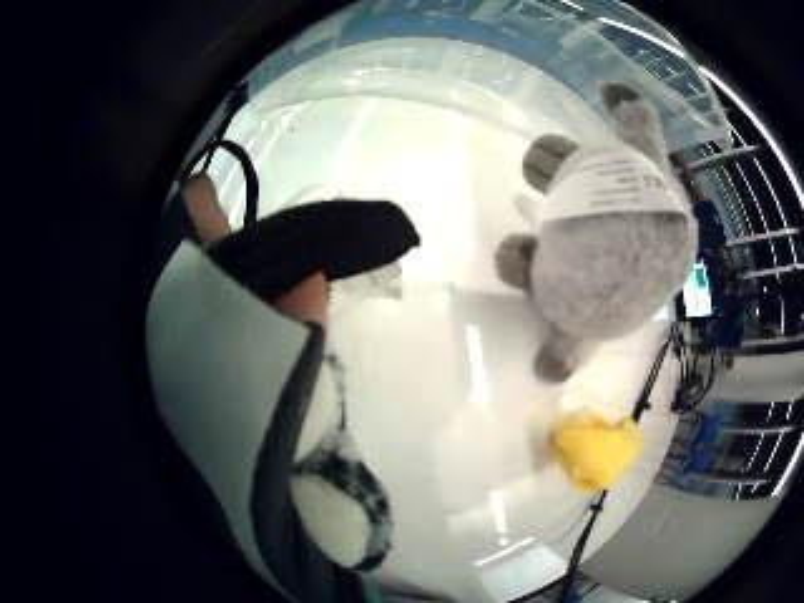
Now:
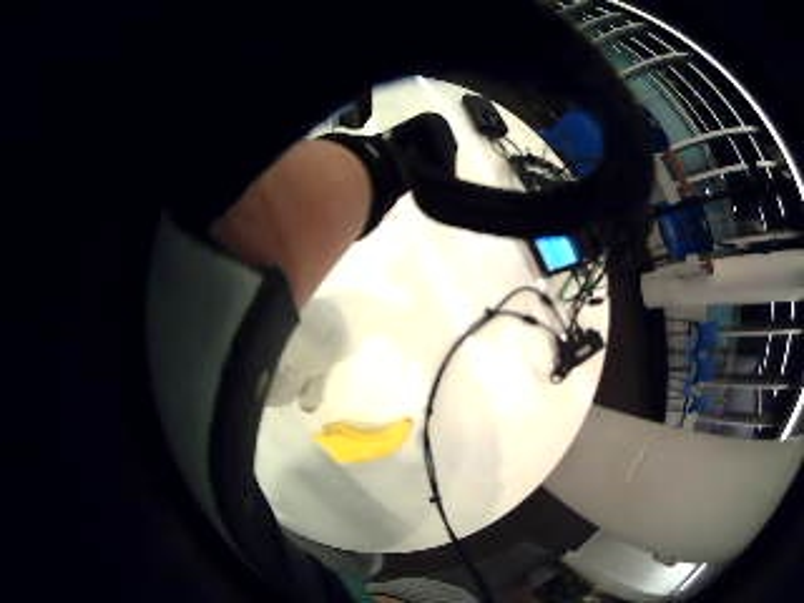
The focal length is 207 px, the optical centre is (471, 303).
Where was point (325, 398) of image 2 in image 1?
[565, 382]
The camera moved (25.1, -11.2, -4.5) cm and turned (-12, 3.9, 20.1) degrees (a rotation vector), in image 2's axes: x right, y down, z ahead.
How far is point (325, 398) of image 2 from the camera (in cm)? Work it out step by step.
In image 1: (565, 382)
Lens distortion: too large to triangulate
Depth: about 19.3 cm
